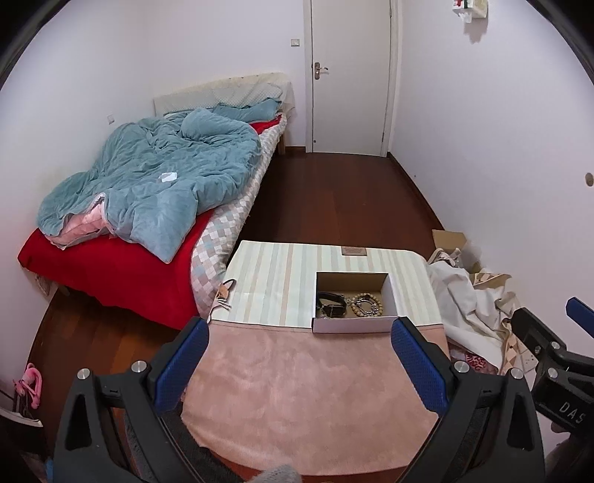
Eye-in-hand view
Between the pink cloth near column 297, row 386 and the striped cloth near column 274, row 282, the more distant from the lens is the striped cloth.
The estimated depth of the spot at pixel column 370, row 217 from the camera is 1536mm.
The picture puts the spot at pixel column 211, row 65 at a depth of 1676mm.
